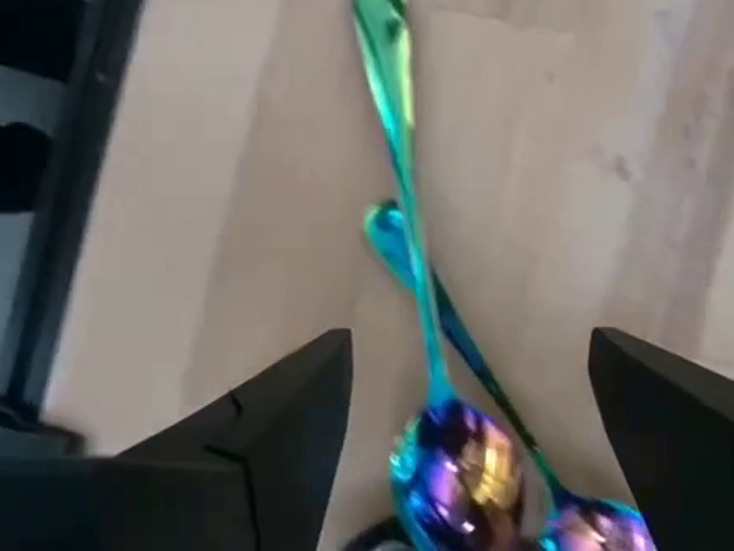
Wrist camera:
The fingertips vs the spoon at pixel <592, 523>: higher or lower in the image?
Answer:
Higher
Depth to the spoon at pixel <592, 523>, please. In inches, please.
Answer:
Approx. 5.6 inches
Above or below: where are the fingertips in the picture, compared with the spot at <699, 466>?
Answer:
Above
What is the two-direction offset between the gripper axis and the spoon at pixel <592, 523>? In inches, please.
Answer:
1.4 inches right; 2.4 inches down
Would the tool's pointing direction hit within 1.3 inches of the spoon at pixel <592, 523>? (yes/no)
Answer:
No
